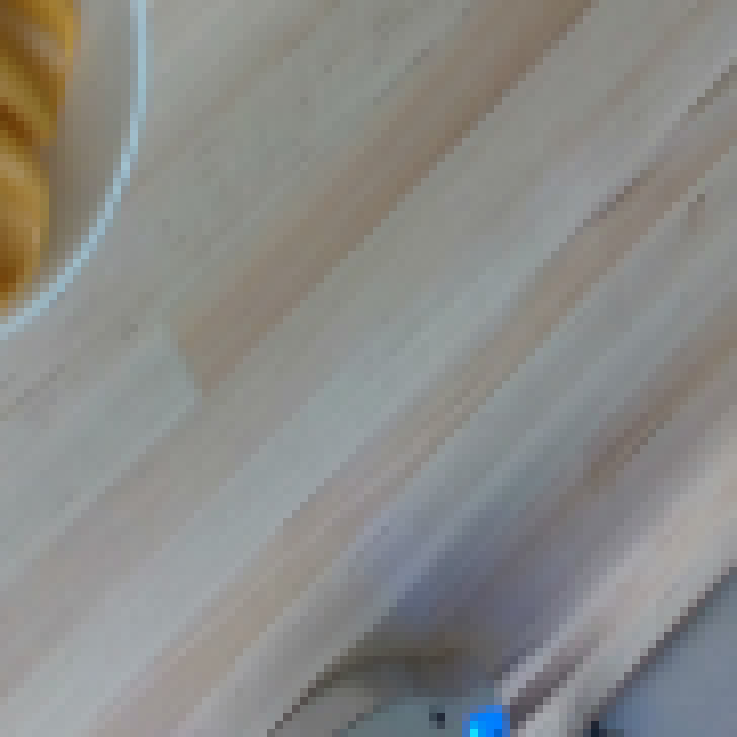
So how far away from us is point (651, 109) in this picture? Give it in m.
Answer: 0.426 m or so.
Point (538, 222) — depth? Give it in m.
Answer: 0.421 m, roughly.
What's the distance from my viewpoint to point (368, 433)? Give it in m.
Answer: Depth: 0.425 m.
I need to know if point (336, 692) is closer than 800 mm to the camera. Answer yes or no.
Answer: Yes.
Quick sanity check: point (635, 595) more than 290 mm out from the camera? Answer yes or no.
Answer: Yes.
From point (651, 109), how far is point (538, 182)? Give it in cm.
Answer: About 5.8 cm apart.
